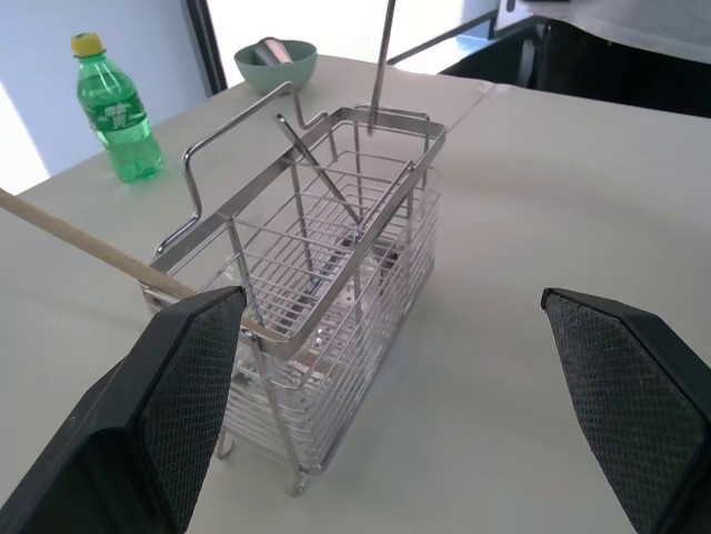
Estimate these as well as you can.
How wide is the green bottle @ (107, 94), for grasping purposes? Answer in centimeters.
6 centimeters
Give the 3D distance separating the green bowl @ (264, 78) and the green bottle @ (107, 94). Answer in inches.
11 inches
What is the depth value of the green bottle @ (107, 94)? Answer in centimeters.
51 centimeters
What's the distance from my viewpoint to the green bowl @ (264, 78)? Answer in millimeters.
718 millimeters
